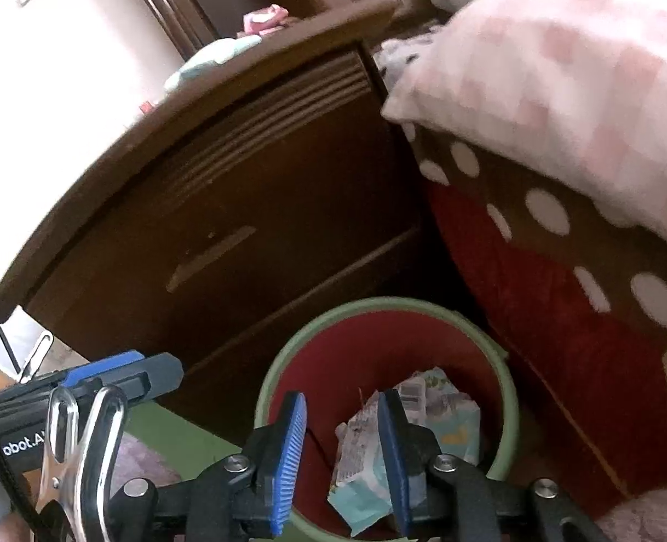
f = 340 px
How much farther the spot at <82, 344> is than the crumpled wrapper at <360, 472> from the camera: 4.4 cm.
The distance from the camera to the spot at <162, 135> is 18.5 cm.
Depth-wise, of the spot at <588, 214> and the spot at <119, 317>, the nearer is the spot at <588, 214>.
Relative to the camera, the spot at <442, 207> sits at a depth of 29.2 cm.
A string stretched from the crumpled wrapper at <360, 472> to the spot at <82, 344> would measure 30.0 cm.
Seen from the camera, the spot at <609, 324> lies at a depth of 14.5 cm.
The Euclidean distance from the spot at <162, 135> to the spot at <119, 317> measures 18.8 cm.
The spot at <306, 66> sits 22.0 cm from the camera.
